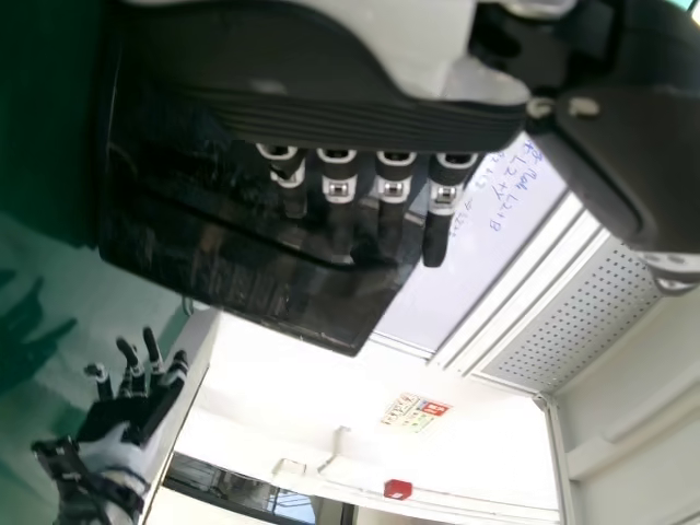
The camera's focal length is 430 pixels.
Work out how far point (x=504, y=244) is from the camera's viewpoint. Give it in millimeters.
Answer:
~751 millimeters.
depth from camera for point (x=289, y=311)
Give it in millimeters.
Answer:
~335 millimeters.
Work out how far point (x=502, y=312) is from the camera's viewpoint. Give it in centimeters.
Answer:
~83.4 centimeters.
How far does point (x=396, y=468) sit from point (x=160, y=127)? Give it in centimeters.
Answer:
~128.6 centimeters.
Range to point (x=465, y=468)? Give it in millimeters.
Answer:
~1266 millimeters.
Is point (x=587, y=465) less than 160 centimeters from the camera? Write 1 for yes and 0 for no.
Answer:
1
